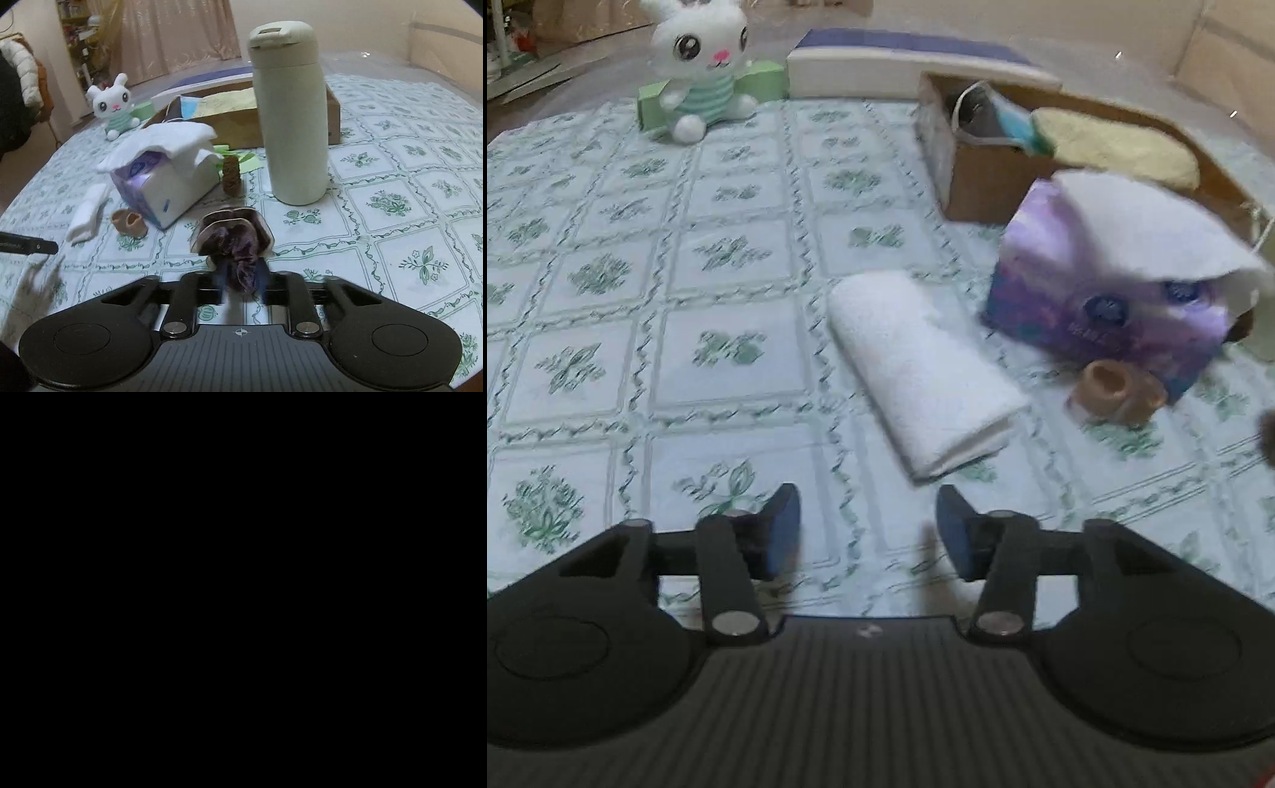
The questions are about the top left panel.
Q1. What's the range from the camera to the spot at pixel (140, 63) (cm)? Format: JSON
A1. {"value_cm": 176.3}

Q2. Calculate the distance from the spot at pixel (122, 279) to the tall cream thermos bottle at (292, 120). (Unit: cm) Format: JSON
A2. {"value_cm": 22.6}

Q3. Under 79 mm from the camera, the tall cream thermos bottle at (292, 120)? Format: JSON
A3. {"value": false}

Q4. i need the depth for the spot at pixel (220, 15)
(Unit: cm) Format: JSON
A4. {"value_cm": 142.2}

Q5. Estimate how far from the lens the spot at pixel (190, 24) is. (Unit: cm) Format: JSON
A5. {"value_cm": 153.0}

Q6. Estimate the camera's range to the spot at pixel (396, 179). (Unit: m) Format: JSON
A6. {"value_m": 0.228}

